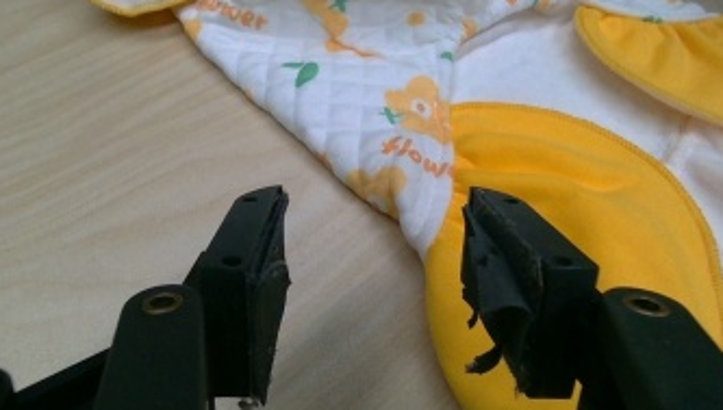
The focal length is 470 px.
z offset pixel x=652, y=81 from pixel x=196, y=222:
4.4 centimeters
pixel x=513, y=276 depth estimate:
8.0 centimeters
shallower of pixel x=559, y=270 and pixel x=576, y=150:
Pixel x=559, y=270
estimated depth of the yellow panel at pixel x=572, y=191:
14.2 centimeters
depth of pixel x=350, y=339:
12.5 centimeters
